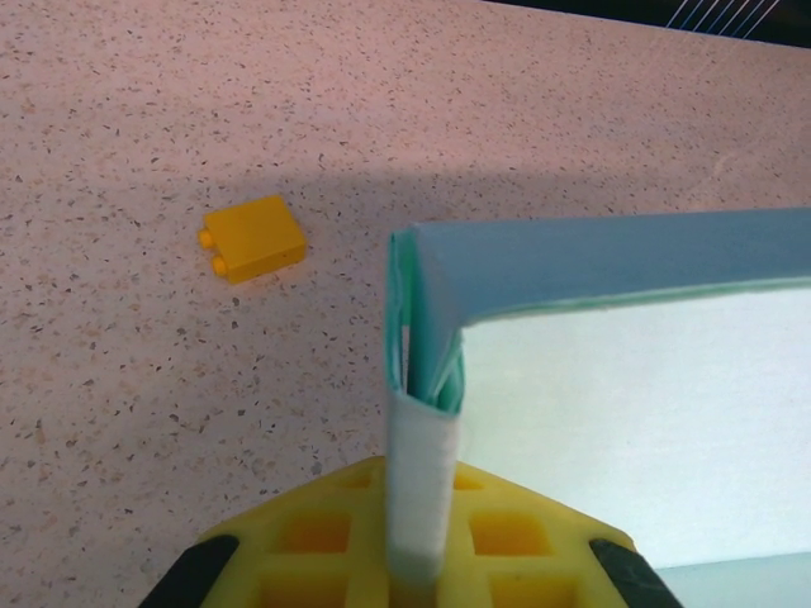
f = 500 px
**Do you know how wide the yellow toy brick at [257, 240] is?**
38 millimeters.

